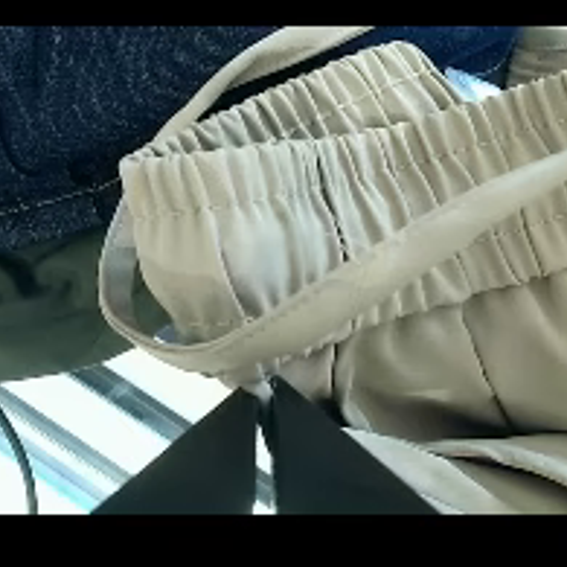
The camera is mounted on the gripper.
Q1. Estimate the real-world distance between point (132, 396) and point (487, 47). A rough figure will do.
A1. My estimate is 21cm.

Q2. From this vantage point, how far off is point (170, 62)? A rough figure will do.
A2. Roughly 20cm.

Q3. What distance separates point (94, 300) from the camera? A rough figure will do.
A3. It's about 25cm away.

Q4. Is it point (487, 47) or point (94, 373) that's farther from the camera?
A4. Point (94, 373), it's more distant.

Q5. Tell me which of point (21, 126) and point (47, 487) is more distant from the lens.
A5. The more distant is point (47, 487).

